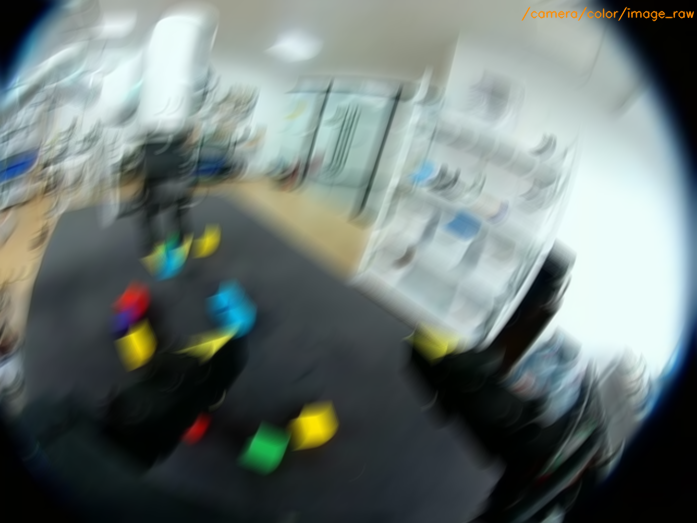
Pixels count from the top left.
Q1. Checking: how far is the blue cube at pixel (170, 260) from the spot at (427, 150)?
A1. 1.944 metres.

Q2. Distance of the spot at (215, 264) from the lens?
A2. 0.410 metres.

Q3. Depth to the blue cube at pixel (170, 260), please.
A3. 0.289 metres.

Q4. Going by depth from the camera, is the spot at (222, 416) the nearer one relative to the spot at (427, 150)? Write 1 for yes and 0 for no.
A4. 1

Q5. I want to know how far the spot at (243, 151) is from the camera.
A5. 3.867 metres.

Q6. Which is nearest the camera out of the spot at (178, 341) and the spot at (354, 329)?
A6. The spot at (178, 341).

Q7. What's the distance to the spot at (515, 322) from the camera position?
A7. 1.170 metres.

